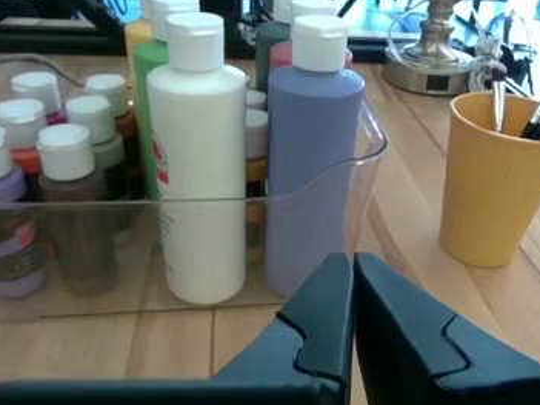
- After the wrist spins the camera half a turn around its viewing axis, where would the matte yellow-orange cup be relative to the white bottle at 196,88: right or left?
a. right
b. left
- b
- Hit the matte yellow-orange cup sideways toward the farthest side edge of the frame. Which way is that, left or right?
a. right
b. left
- b
- A caption banner slides in from one edge of the photo. From which edge, bottom or top, must it come to cover the matte yellow-orange cup before the lilac bottle at 314,90?
a. top
b. bottom
- b
- If the image were wrongly displayed as its mirror image, which way would one look from the white bottle at 196,88 to find the lilac bottle at 314,90, left or right?
a. left
b. right
- a
